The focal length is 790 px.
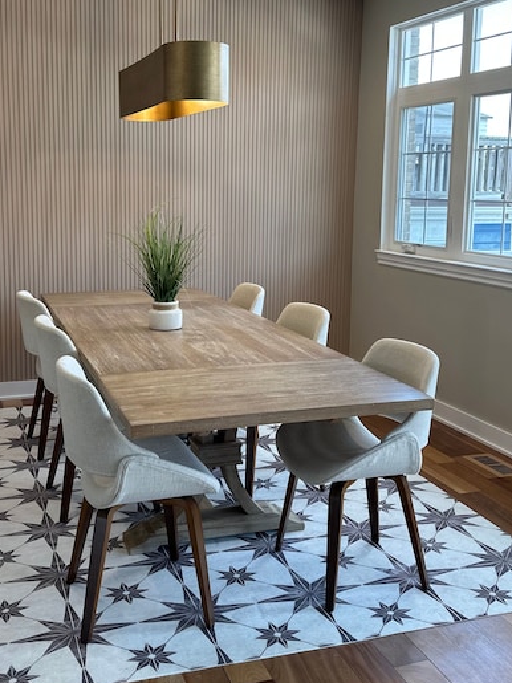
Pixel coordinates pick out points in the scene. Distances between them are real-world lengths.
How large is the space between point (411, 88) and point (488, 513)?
2.71 m

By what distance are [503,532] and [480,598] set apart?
0.56m

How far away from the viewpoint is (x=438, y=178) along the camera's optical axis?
465cm

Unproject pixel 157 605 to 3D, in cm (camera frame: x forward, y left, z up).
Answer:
(259, 32, -84)

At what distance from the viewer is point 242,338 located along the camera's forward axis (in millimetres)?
3225

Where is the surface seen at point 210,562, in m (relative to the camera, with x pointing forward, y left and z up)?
(2.89, 0.17, -0.79)

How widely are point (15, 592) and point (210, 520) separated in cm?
77

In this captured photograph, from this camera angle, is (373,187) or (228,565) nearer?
(228,565)

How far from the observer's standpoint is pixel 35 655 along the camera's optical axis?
231 cm

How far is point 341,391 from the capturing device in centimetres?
245

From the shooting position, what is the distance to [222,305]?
4044 mm

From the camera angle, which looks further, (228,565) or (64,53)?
(64,53)

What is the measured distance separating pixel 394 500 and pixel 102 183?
263cm

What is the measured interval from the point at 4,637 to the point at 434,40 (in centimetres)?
393

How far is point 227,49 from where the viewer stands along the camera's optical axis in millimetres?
2970

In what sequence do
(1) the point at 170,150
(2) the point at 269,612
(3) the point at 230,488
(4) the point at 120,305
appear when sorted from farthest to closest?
(1) the point at 170,150 > (4) the point at 120,305 > (3) the point at 230,488 > (2) the point at 269,612

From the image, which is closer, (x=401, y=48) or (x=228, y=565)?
(x=228, y=565)

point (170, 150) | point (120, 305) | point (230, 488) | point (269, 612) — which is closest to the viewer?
point (269, 612)

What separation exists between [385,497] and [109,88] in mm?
2926

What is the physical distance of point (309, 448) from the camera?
109 inches

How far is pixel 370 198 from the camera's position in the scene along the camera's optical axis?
5.29 meters

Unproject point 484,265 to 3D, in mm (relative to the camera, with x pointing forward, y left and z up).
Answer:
(4254, -1218, 407)

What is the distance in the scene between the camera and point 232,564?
2894 mm
